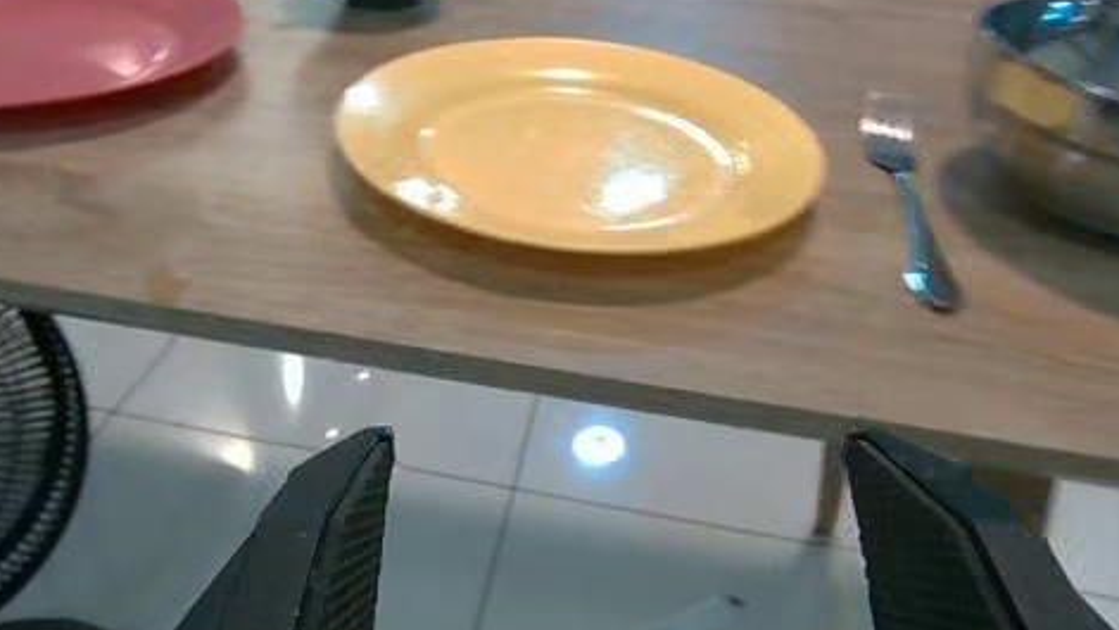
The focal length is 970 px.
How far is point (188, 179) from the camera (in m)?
0.391
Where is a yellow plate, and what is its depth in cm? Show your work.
Location: (549, 143)
Endpoints: (335, 128), (823, 163)
Size in pixels = sqrt((823 - 335)^2 + (163 - 128)^2) = 489 px
Actual size: about 20.2 cm
Distance from the camera = focal length * actual size / size in pixels = 970 * 20.2 / 489 = 40.1 cm
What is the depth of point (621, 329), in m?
0.327
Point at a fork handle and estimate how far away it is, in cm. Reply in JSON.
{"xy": [930, 281], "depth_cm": 35.5}
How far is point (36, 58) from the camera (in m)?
0.472
